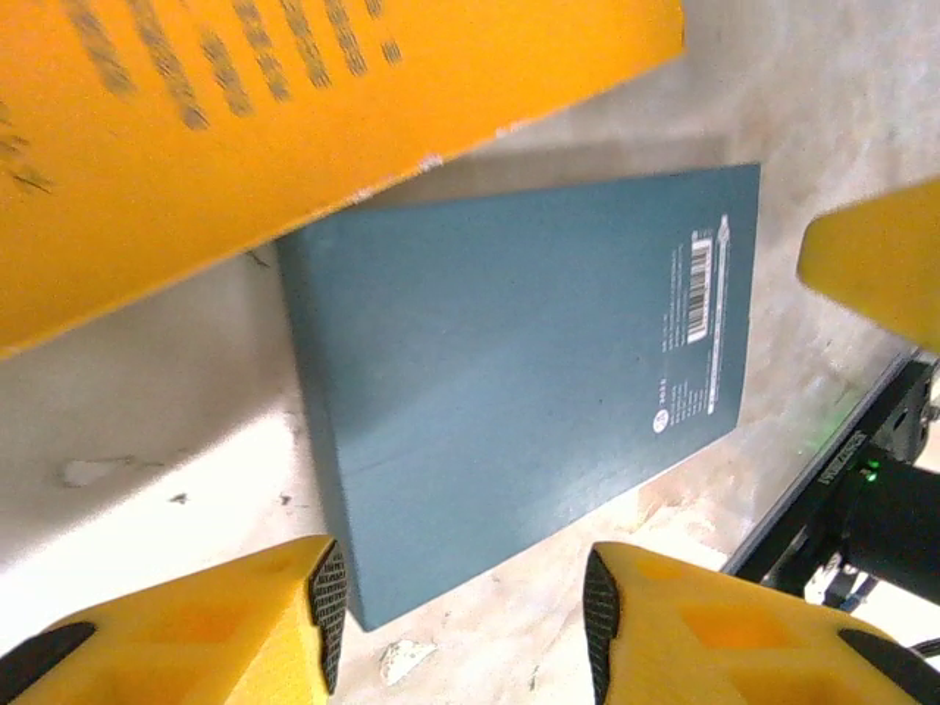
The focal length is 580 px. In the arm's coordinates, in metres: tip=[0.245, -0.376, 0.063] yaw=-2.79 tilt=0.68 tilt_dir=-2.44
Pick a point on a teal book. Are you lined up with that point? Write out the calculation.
Teal book: pixel (529, 382)
Spot straight below the gripper: (362, 488)
Error right in the image ≈ 0.045 m
Error up in the image ≈ 0.015 m
Image right, in the arm's axes = (cos(yaw), sin(yaw)) = (cos(-2.79), sin(-2.79)) = (-0.939, -0.344)
Image up, in the arm's axes = (-sin(yaw), cos(yaw)) = (0.344, -0.939)
Move = error right × image right + error up × image up = 0.045 × (-0.939, -0.344) + 0.015 × (0.344, -0.939) = (-0.037, -0.030) m
Target = tip + move = (0.245, -0.376) + (-0.037, -0.030) = (0.208, -0.406) m
Distance to move = √((-0.037)² + (-0.030)²) = 0.048 m
Lined up (within 0.02 m)? 0.048 ≥ 0.02, so no
